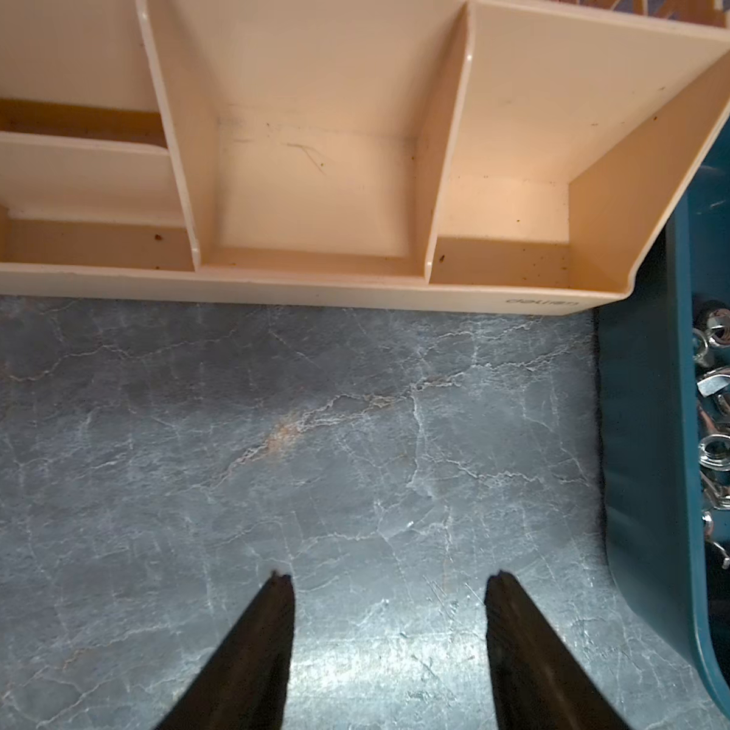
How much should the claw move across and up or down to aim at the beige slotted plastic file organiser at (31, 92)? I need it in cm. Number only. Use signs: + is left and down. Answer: [12.6, -10.2]
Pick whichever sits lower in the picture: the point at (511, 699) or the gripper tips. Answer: the point at (511, 699)
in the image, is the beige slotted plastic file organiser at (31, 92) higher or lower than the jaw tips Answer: higher
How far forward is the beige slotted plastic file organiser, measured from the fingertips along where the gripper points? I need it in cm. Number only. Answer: 10.6
